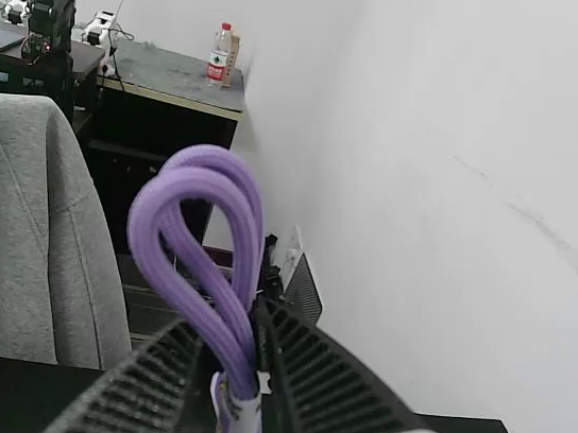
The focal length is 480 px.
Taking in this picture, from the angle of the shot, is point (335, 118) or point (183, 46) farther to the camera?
point (183, 46)

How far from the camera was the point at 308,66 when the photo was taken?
1.73 metres

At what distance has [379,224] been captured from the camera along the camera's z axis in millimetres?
1089

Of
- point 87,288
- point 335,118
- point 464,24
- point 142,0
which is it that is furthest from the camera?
point 142,0

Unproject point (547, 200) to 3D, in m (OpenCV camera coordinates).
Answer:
(0.348, -0.022, 0.666)

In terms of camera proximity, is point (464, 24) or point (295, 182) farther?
point (295, 182)

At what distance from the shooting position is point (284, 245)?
1686mm

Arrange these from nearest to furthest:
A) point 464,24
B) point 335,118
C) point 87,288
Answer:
point 87,288 → point 464,24 → point 335,118

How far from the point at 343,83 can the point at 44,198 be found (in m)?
1.08

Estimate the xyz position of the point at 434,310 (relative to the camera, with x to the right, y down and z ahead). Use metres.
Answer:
(0.251, 0.163, 0.846)

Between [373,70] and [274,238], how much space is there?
0.77m

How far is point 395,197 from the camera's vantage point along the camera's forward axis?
3.432 ft

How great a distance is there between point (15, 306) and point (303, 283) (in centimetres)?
97.3

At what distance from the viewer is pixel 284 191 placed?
179.3 centimetres

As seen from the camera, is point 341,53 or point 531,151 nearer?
point 531,151

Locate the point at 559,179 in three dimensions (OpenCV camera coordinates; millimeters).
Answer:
(357, -48, 654)

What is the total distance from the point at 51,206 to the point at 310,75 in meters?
1.33

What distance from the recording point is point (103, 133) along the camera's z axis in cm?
177.0

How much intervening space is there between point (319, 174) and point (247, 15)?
792 millimetres

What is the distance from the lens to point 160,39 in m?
1.91

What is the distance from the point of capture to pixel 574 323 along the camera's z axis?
23.30 inches

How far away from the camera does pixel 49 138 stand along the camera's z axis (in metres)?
0.52

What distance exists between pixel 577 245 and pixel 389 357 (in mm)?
446
